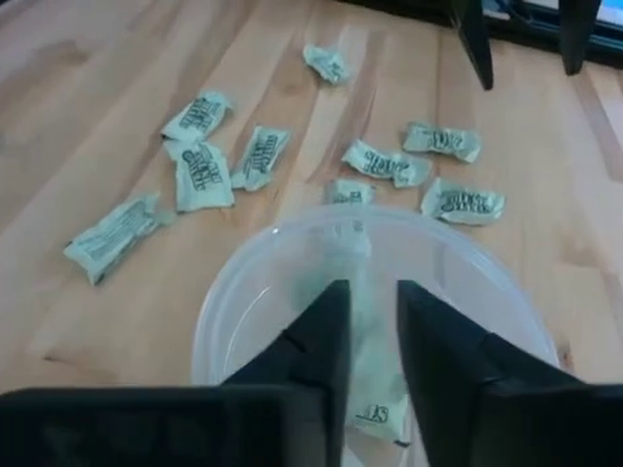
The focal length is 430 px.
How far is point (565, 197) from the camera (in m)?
0.309
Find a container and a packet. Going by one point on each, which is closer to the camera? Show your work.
Container: pixel (280, 270), depth ≈ 13.9 cm
Packet: pixel (104, 244), depth ≈ 21.1 cm
Depths: 13.9 < 21.1
Closer to the camera: container
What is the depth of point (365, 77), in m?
0.368
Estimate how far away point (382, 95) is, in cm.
35.4
